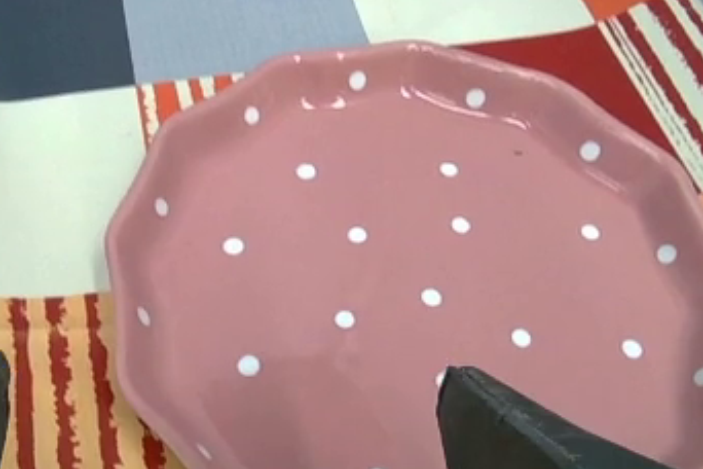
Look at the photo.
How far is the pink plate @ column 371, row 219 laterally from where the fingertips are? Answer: 1.9 in to the right
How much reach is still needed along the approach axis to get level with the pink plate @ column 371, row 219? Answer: 4.4 in
